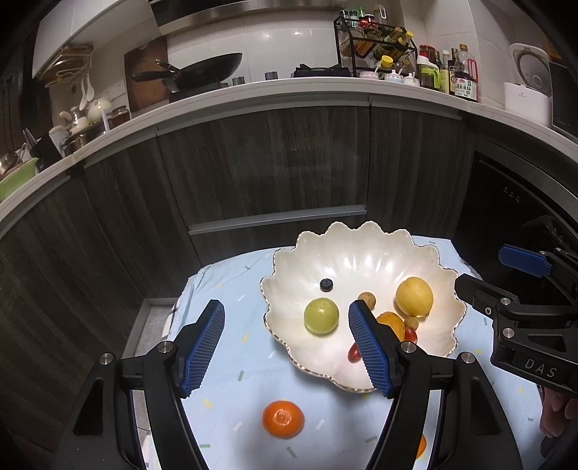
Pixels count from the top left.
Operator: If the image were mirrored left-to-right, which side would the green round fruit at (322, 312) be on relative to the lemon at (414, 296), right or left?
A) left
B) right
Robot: B
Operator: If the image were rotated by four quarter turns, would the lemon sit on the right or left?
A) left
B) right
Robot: B
